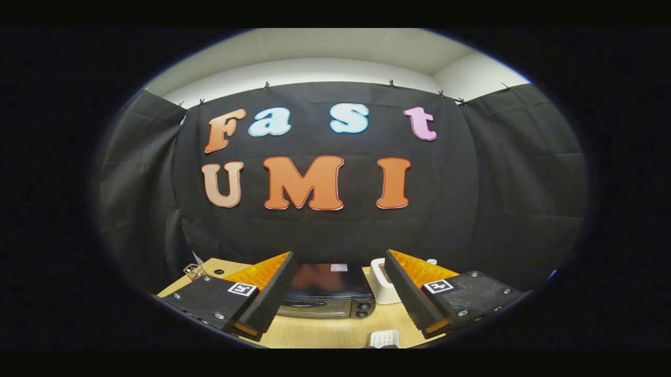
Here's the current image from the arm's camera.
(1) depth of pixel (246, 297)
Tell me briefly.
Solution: The camera sees pixel (246, 297) at a depth of 2.5 inches.
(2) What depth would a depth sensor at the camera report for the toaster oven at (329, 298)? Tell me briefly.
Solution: The toaster oven at (329, 298) sits 13.6 inches from the camera.
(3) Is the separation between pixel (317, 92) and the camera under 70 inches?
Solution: Yes.
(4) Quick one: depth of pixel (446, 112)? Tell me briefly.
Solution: Pixel (446, 112) lies at roughly 32.5 inches from the camera.
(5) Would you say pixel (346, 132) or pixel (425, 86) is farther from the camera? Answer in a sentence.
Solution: In terms of distance to the camera, between pixel (346, 132) and pixel (425, 86) the larger belongs to pixel (425, 86).
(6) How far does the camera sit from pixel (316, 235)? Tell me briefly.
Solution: The z-distance from the camera to pixel (316, 235) is 32.1 inches.
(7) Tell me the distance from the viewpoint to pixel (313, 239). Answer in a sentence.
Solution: From the viewpoint of this photo, pixel (313, 239) is 32.2 inches away.
